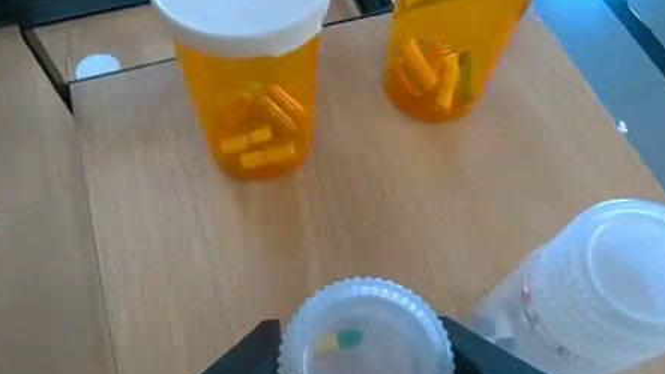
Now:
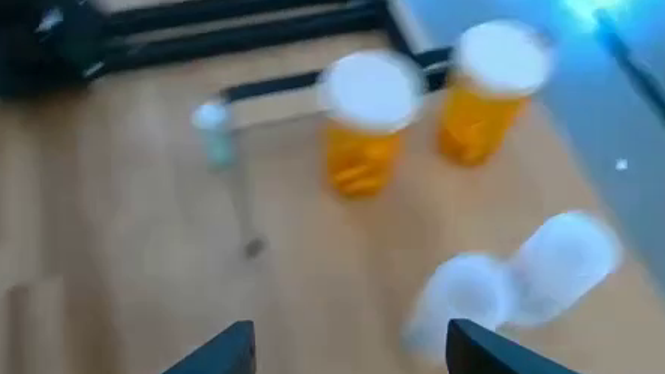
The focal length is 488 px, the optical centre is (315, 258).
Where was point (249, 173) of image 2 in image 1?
[90, 147]
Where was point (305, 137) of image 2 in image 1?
[182, 87]
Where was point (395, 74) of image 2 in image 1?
out of view
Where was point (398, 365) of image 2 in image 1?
out of view
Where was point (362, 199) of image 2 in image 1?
[268, 181]
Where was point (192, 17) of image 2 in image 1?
out of view
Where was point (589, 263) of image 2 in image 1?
out of view
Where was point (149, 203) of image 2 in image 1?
[30, 194]
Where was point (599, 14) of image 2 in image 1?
out of view
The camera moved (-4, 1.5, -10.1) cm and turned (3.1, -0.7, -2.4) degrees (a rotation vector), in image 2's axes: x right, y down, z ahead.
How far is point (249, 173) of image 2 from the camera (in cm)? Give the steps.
Same point in image 1: (90, 147)
Lens distortion: small
Without the rotation = (90, 147) rotated by (-3.1, 0.7, 2.4) degrees = (104, 166)
Disparity in x = 104 - 249 = -145 px
Pixels from centre = 104 - 315 = -211 px
Depth = (focal length * move right - pixels from centre * move ahead) / disparity = (488 * (-4) - (-211) * (-10.1)) / (-145) = (-1952 - 2131.1) / (-145) = -4083.1 / (-145) = 28.2 cm
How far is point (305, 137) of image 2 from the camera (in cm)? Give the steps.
Same point in image 1: (182, 87)
Lens distortion: small
Without the rotation = (182, 87) rotated by (-3.1, 0.7, 2.4) degrees = (197, 111)
Disparity in x = 197 - 305 = -108 px
Pixels from centre = 197 - 315 = -118 px
Depth = (focal length * move right - pixels from centre * move ahead) / disparity = (488 * (-4) - (-118) * (-10.1)) / (-108) = (-1952 - 1191.8) / (-108) = -3143.8 / (-108) = 29.1 cm
